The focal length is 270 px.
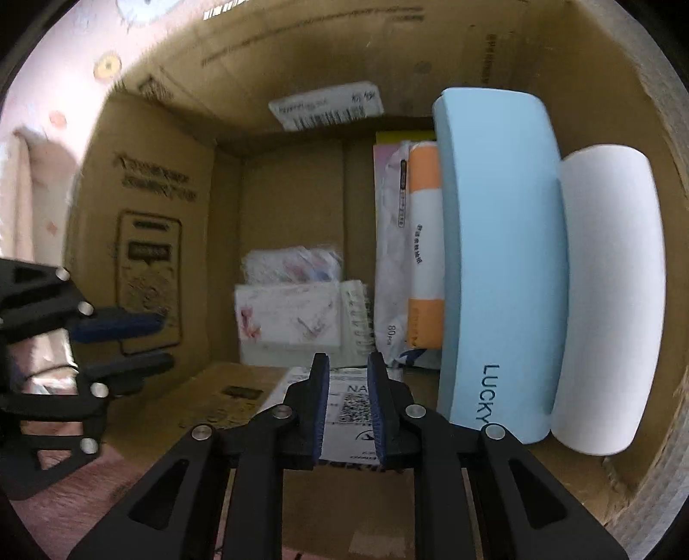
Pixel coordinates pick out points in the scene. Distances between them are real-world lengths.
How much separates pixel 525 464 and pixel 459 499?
0.023 meters

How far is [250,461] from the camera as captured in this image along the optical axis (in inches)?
2.11

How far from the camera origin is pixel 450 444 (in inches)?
2.29

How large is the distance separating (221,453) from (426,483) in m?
0.055

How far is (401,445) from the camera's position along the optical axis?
6.6 centimetres

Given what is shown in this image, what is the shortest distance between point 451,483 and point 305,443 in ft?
0.138

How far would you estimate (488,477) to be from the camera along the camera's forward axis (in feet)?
0.161

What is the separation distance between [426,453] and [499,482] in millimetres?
23

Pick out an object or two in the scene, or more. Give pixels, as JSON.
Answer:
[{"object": "light blue case marked LUCKY", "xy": [504, 258]}, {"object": "printed slip", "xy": [348, 401]}, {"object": "white roll", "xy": [612, 301]}, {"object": "card", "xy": [289, 315]}]

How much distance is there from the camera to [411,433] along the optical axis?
68 mm

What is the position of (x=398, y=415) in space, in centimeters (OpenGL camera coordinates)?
(1.7, -3.9, -7.5)

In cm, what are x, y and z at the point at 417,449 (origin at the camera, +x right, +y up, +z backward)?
(2.1, -4.5, -6.3)

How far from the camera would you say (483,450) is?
5.6 cm

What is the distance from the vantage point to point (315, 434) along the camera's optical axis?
0.071 metres

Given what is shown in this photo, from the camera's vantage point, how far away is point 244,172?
27.8cm
